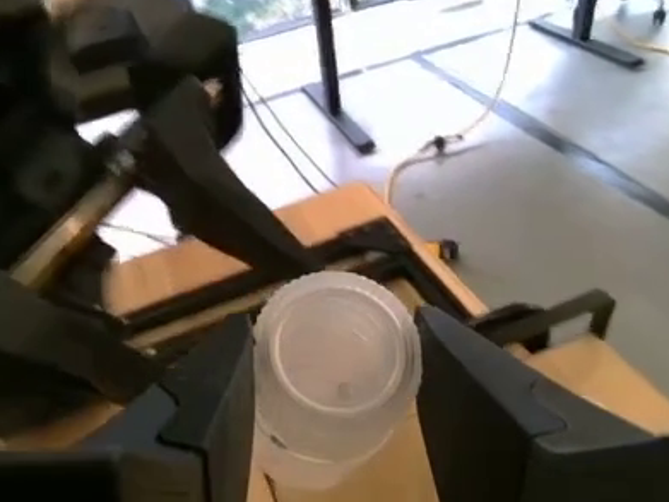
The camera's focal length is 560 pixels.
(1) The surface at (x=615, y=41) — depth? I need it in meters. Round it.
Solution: 2.86 meters, roughly.
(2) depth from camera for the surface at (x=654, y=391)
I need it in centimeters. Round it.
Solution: The surface at (x=654, y=391) sits about 30 centimeters away.
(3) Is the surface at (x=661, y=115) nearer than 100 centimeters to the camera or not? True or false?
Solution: False.
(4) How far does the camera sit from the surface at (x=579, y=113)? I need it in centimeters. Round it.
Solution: About 241 centimeters.
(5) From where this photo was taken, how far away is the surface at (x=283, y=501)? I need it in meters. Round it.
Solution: 0.27 meters from the camera.
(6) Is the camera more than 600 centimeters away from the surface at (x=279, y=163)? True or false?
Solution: False.
